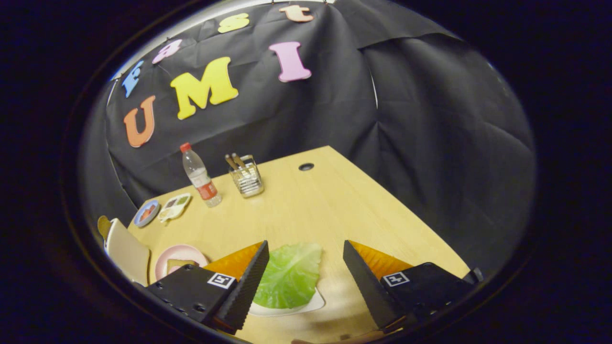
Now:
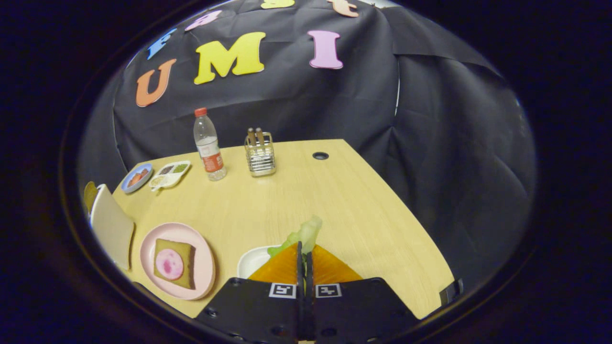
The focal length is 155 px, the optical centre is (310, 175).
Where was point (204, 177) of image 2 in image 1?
[203, 204]
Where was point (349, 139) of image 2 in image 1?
[337, 144]
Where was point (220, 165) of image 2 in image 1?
[214, 192]
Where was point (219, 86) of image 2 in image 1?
[202, 118]
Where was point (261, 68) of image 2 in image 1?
[235, 93]
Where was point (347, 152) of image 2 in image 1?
[333, 157]
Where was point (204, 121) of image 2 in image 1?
[191, 155]
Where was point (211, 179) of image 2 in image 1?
[209, 206]
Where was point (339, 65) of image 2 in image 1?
[308, 73]
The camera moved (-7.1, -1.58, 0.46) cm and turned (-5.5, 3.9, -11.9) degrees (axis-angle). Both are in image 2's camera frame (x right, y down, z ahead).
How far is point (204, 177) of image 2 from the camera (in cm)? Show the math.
In image 1: (203, 204)
Lens distortion: too large to triangulate
Depth by eye ≈ 42.0 cm
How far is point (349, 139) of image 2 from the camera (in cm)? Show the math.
In image 1: (337, 144)
Lens distortion: too large to triangulate
Depth by eye ≈ 85.4 cm
